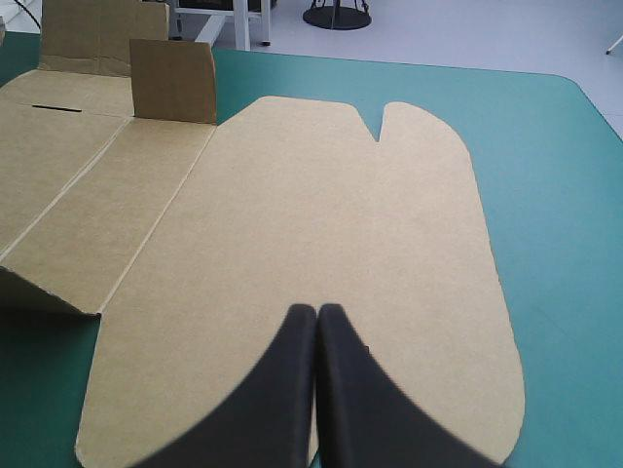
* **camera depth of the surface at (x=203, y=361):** 12 inches
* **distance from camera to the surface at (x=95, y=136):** 20 inches
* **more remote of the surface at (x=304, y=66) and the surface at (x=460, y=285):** the surface at (x=304, y=66)
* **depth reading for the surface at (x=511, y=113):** 24 inches
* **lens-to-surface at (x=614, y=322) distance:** 14 inches
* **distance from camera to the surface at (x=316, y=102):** 24 inches
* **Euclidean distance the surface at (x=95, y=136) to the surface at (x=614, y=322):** 19 inches
